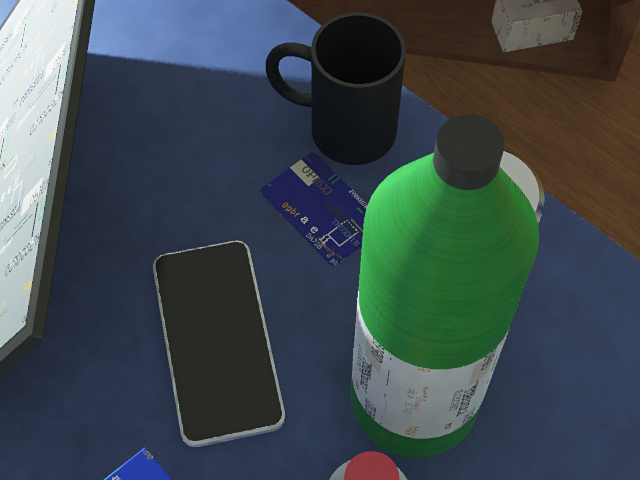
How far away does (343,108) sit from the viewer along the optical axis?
0.795m

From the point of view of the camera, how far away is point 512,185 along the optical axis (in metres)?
0.539

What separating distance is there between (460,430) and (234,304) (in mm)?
182

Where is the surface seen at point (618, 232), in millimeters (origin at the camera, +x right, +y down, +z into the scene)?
(454, -11, 1709)

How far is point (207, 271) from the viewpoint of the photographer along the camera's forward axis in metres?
0.804

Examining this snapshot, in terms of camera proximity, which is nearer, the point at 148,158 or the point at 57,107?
the point at 57,107

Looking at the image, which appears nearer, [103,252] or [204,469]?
[204,469]

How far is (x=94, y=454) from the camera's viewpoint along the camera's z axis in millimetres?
747

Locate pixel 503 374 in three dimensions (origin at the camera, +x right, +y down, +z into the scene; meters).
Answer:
(0.127, 0.093, 0.776)

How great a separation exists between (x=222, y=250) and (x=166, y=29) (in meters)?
0.217

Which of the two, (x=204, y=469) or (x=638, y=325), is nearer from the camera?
(x=204, y=469)

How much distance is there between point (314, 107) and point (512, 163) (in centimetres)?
16.9

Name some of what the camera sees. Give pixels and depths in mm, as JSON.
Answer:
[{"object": "card", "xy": [319, 207], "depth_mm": 838}, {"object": "phone", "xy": [217, 344], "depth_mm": 776}]

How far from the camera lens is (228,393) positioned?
2.491ft

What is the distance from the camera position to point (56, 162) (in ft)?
2.098

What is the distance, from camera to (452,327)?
0.562m

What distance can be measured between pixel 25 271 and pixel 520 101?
1.318 meters

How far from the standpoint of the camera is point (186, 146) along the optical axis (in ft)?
2.837
